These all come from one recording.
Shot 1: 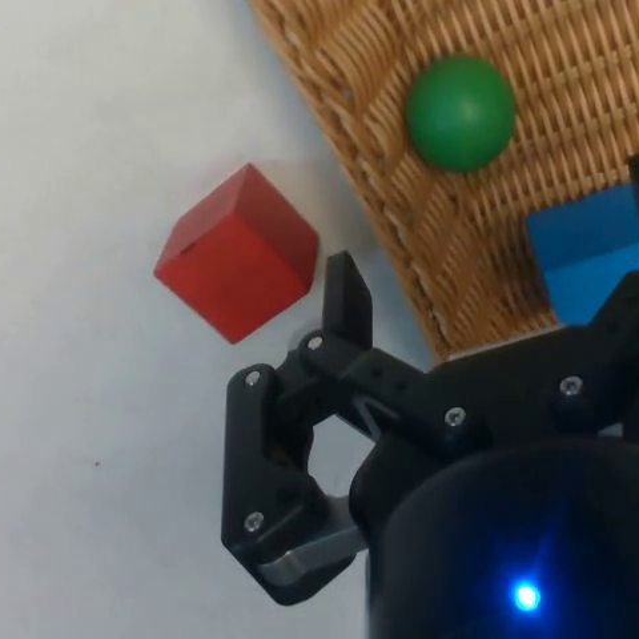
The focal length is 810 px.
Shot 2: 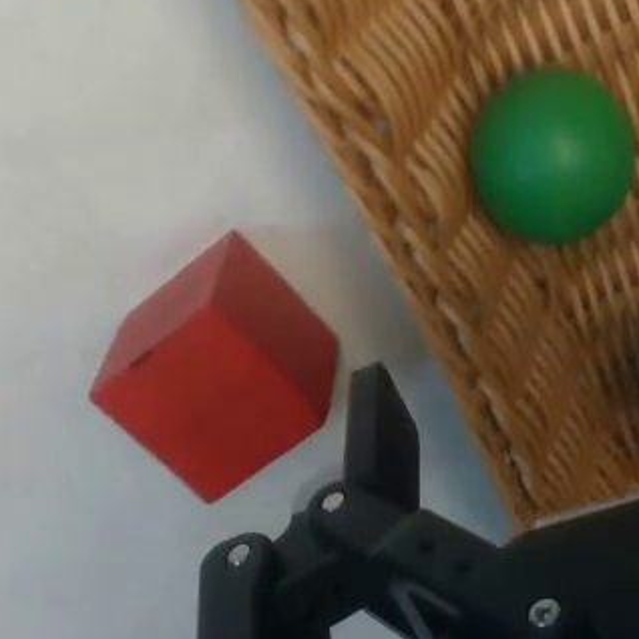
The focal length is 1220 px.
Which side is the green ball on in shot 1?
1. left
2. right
2

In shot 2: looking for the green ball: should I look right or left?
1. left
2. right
2

